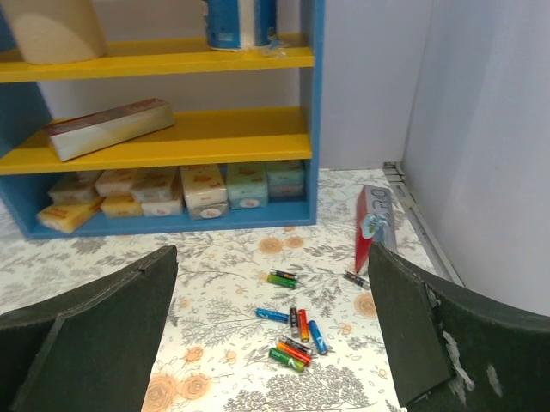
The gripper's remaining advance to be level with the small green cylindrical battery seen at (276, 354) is 4.2 centimeters.
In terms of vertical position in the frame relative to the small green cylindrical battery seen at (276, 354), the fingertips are further up.
